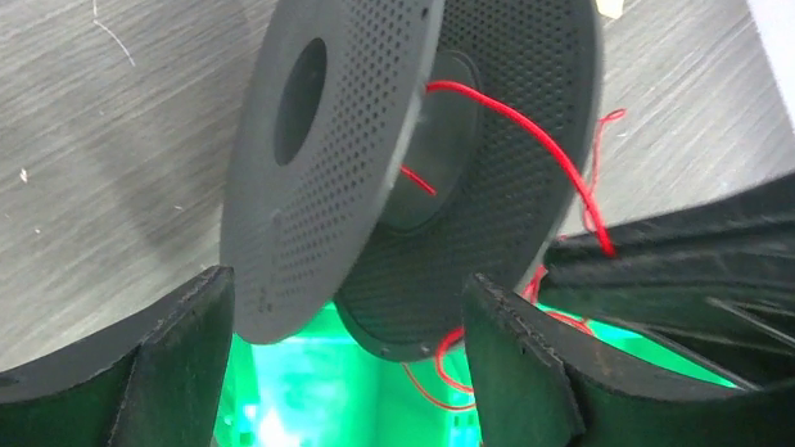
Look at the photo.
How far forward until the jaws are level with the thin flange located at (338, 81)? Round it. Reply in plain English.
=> To be level with the thin flange located at (338, 81), the gripper must still advance 3 inches.
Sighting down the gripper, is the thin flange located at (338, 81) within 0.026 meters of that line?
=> Yep.
